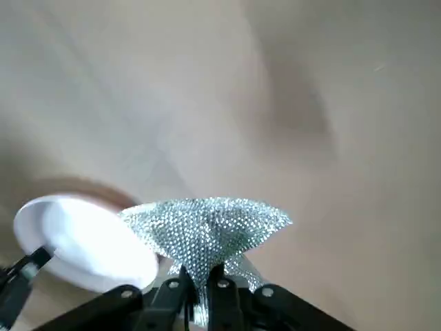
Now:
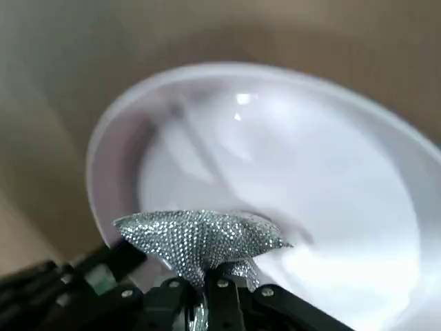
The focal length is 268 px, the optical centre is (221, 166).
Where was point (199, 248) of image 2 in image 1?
moved
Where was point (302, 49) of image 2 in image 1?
[69, 185]
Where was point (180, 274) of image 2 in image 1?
on the gripper
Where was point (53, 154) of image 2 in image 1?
out of view
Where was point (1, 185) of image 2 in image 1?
out of view
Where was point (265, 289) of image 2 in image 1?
on the gripper
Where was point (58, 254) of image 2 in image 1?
out of view
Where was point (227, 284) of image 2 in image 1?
on the gripper
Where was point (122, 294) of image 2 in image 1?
on the gripper
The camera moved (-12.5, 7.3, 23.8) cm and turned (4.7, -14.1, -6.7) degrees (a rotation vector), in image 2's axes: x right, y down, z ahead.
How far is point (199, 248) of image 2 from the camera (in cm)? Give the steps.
Same point in image 1: it moved, so can't triangulate
Depth by eye ~ 11.7 cm
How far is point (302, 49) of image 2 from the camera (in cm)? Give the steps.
Same point in image 1: (69, 185)
Lens distortion: small
With the camera's turn undone = (69, 185) rotated by (-4.7, 14.1, 6.7) degrees = (144, 192)
Disparity in x = 144 - 302 = -158 px
Pixels from centre = 144 - 221 = -77 px
Depth = (focal length * move right - pixels from centre * move ahead) / disparity = (268 * (-12.5) - (-77) * 23.8) / (-158) = (-3350 - (-1832.6)) / (-158) = -1517.4 / (-158) = 9.6 cm
